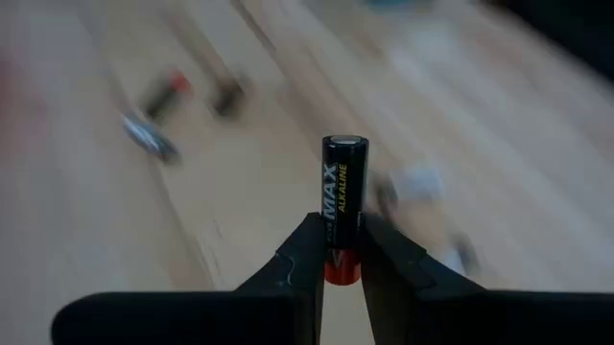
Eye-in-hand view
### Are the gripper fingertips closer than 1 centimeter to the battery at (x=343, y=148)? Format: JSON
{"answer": false}

